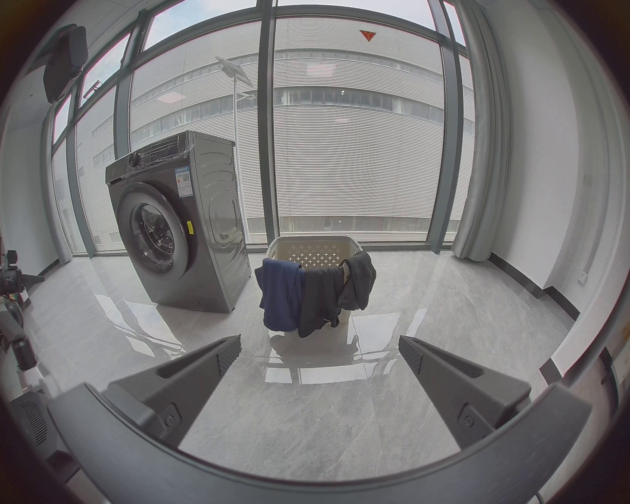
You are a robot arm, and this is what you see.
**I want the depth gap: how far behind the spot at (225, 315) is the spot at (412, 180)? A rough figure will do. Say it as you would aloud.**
Forty-eight centimetres

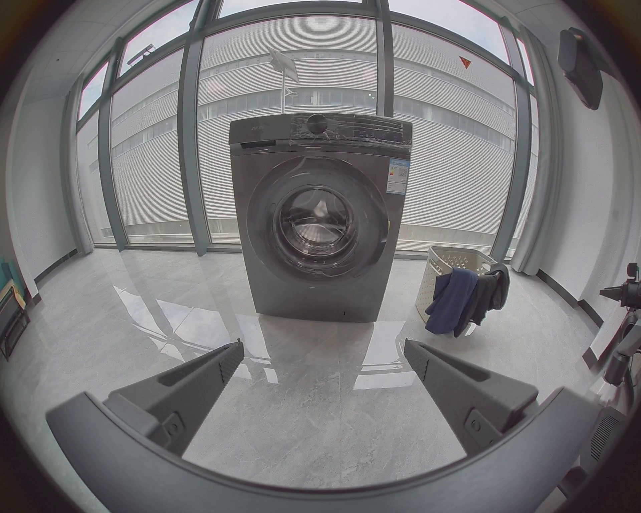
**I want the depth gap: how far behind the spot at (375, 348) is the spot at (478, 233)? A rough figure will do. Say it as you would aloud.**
Sixty-eight centimetres

